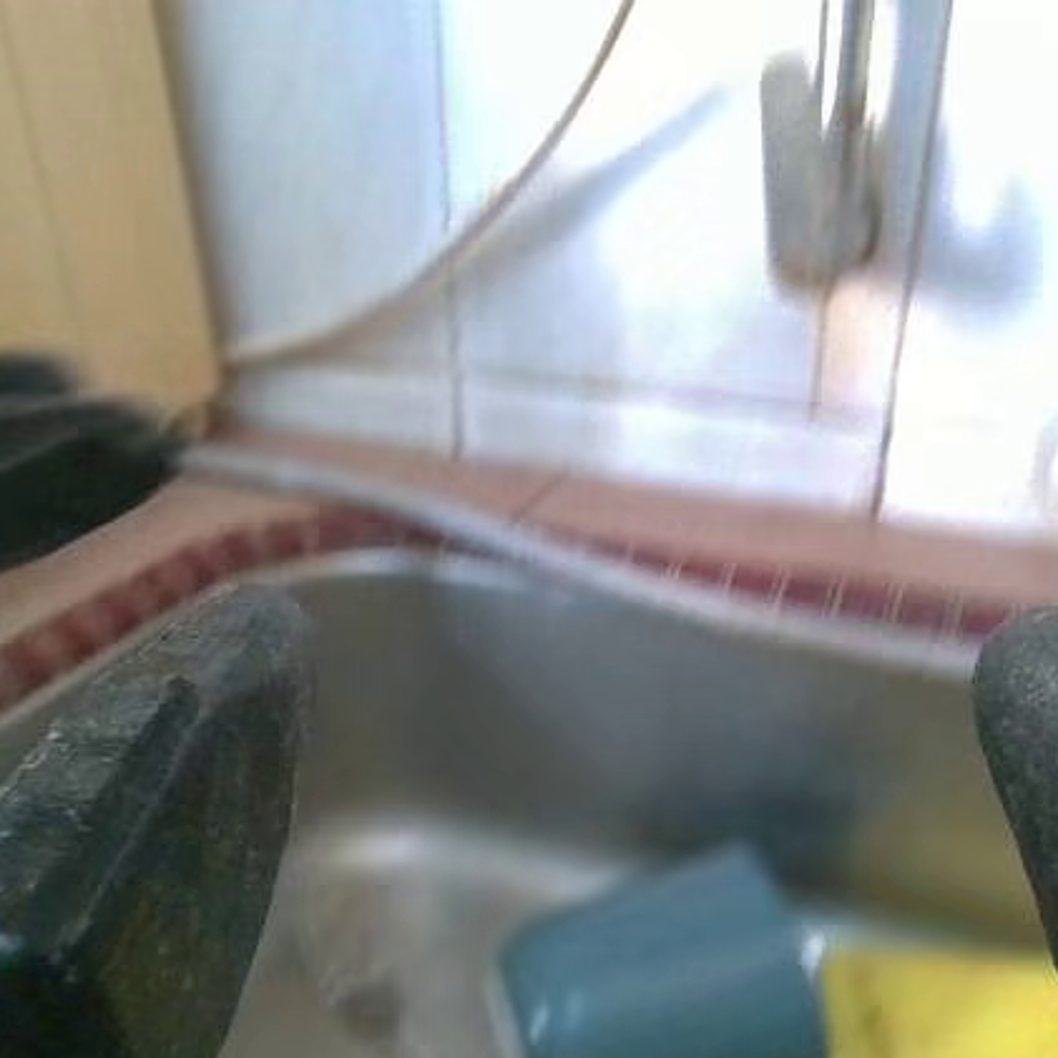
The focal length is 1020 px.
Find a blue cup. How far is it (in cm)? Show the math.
Location: (664, 998)
Edge pixels: (519, 1043), (807, 960)
Apparent size = sqrt((807 - 519)^2 + (1043 - 960)^2) = 300 px
True size: about 9.1 cm
Distance = focal length * true size / apparent size = 1020 * 9.1 / 300 = 30.9 cm
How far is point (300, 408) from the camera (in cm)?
49.1
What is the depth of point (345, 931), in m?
0.408
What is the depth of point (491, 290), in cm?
42.9
